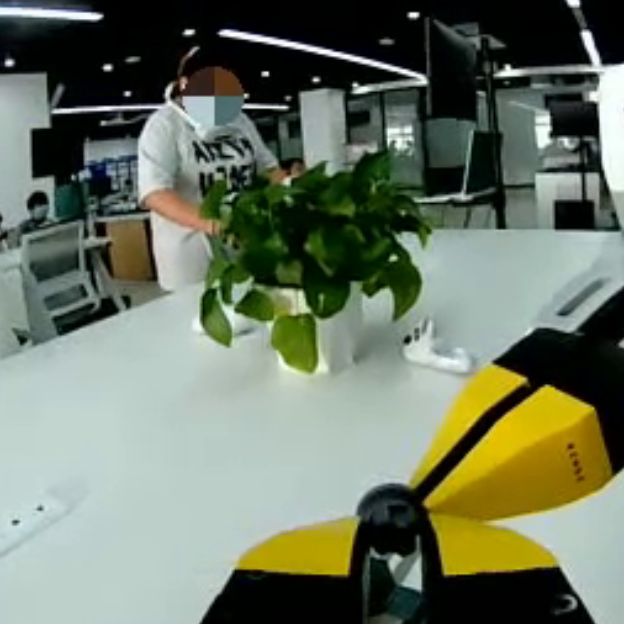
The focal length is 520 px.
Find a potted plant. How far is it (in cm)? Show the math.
Position in the image: (312, 245)
Opposite edges: (295, 178), (332, 369)
Size in the image = sqrt((332 - 295)^2 + (369 - 178)^2) = 195 px
Physical size: about 26.8 cm
Distance = focal length * physical size / size in the image = 520 * 26.8 / 195 = 71.5 cm
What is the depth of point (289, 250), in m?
0.670
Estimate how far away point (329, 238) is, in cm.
66.3
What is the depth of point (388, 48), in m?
5.243
